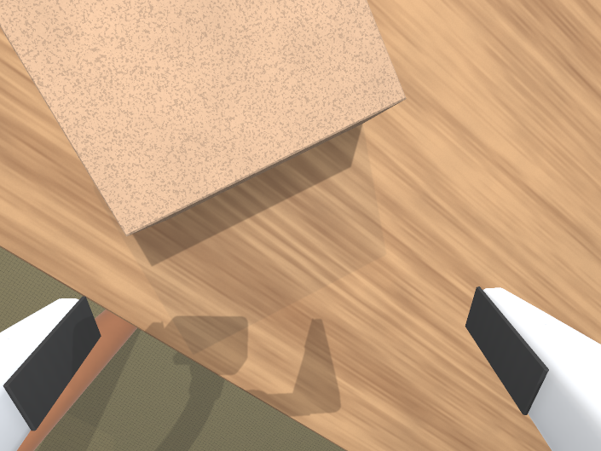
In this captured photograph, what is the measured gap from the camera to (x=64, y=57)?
130mm

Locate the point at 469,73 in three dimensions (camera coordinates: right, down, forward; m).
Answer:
(0.114, -0.103, 0.218)

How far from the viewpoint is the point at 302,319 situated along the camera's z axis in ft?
0.75

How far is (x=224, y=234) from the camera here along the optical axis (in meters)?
0.21

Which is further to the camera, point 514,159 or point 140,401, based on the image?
point 140,401

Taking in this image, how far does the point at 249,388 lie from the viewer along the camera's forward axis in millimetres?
229

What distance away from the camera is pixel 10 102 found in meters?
0.19

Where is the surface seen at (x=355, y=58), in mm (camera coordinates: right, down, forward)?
(24, -75, 144)

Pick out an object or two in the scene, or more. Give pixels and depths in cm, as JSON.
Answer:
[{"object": "box", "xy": [197, 85], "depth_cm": 13.7}]

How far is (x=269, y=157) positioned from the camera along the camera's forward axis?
145mm

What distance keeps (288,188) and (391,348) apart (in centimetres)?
13.9

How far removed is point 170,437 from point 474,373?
1.03 meters

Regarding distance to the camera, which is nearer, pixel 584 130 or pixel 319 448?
pixel 584 130

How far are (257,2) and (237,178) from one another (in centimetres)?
7.4

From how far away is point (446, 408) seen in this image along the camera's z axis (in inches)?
9.90

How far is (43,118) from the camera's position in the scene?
0.626 feet

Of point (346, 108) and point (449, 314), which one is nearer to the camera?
point (346, 108)

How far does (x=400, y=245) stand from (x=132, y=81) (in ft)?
0.61
